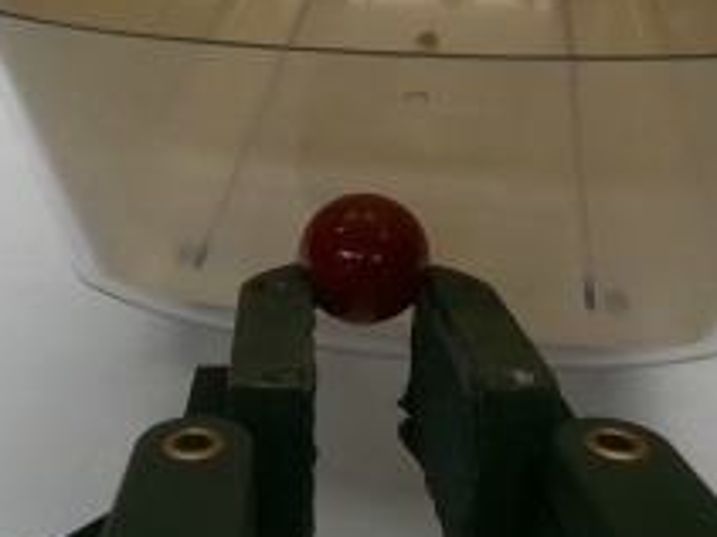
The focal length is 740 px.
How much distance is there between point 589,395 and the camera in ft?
0.549

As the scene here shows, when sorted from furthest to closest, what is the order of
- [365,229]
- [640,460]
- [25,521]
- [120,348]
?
[120,348], [25,521], [365,229], [640,460]

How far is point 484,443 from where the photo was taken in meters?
0.076

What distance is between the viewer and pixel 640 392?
0.168 metres

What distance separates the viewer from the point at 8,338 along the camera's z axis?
181mm

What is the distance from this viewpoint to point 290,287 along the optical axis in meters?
0.103

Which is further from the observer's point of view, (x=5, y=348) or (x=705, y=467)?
(x=5, y=348)

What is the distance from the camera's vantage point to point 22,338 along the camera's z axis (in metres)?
0.181

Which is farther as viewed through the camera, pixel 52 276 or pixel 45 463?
pixel 52 276

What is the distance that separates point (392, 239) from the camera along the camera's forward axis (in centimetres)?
10.8

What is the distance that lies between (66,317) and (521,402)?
0.143m

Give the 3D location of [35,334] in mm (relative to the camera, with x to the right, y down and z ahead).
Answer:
(-82, 17, 182)

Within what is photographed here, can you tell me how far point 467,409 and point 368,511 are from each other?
83mm

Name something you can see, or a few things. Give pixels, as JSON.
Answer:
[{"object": "clear drawer", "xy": [124, 164]}]

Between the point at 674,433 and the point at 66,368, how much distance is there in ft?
0.458

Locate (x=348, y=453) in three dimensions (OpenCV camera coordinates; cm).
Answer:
(-0.3, 4.0, 16.0)

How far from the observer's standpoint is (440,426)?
89 millimetres

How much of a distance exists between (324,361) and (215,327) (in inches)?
1.11
